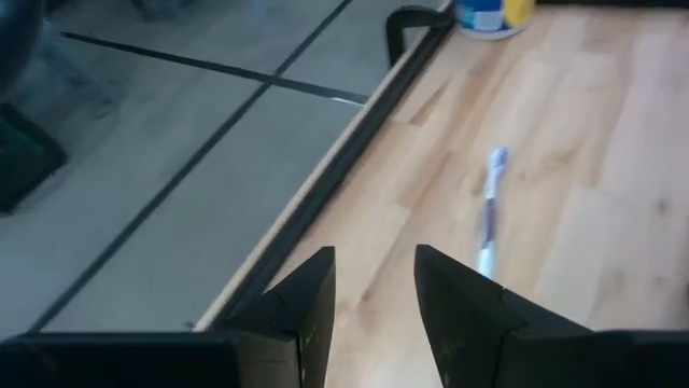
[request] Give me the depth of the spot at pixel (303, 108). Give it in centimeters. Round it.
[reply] 195 centimeters or so.
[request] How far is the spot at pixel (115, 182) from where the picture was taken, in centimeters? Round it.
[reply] 202 centimeters from the camera.
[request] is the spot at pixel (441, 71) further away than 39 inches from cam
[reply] no
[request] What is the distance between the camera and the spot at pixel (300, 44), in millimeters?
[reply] About 2347 millimeters.
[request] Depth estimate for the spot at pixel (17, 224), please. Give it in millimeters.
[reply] I'd estimate 2023 millimeters.
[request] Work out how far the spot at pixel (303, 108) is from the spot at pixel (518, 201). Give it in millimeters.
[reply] approx 1725 millimeters
